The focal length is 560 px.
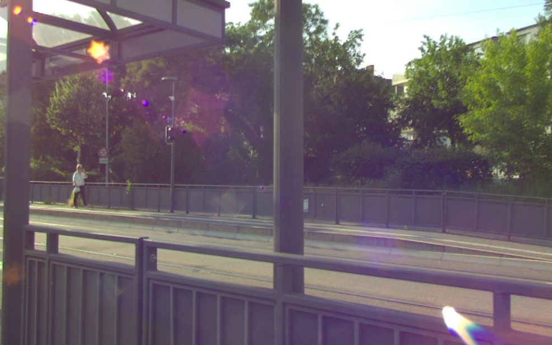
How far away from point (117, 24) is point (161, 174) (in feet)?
90.3

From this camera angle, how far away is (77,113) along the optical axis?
2117 cm

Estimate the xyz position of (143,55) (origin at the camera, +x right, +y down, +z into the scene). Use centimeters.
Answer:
(-120, -103, 489)

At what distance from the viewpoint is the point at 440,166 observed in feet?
80.1

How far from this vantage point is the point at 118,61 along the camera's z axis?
522cm

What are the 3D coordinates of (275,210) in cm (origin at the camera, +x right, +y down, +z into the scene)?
(-4, 109, 1644)

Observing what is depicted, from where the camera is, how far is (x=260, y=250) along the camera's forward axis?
1185 cm

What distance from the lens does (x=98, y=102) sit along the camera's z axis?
21.4 m

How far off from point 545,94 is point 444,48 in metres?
10.6

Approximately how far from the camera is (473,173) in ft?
83.8

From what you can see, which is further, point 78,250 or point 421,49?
point 421,49

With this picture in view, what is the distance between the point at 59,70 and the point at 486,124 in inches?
898

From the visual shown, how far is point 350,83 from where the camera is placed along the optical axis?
33.4 metres

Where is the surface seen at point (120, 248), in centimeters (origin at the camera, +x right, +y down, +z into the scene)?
(-339, 160, 1185)

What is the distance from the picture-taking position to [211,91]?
1140 inches

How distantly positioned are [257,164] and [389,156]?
8911 millimetres

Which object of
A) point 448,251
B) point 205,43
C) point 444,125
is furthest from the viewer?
point 444,125

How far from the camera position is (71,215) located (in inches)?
698

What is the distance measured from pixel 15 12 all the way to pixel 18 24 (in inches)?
2.8

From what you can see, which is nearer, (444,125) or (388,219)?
(388,219)

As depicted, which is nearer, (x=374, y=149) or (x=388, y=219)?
(x=388, y=219)

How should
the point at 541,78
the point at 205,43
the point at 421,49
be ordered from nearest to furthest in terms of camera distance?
the point at 205,43
the point at 541,78
the point at 421,49

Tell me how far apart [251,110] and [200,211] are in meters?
12.3
